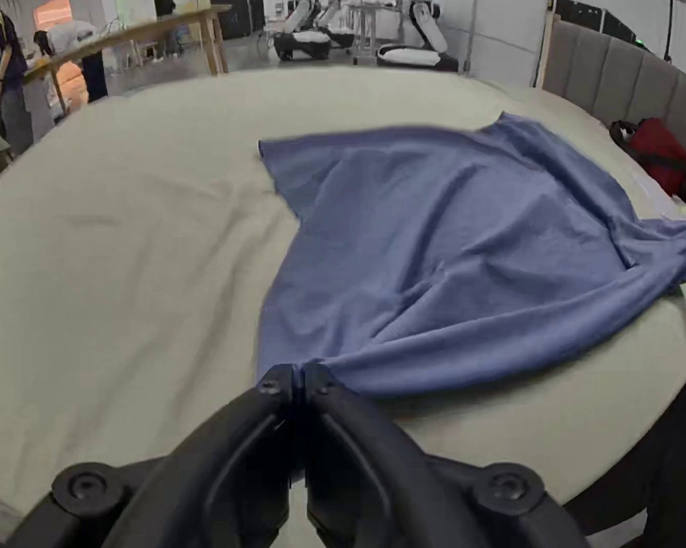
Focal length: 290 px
What's the distance to point (489,330) from the camera position? Round it.
Roughly 0.2 meters.
How far is it from point (439,40) over to point (362,38)? Round it.
Just about 2.2 meters.
From where this photo was taken, how far away is point (439,40)? Round it.
Around 1.9 meters.
closer to camera: point (396,46) or point (362,38)?
Looks like point (396,46).
I'd like the distance from the camera to point (280,38). Round it.
2.7 meters from the camera.
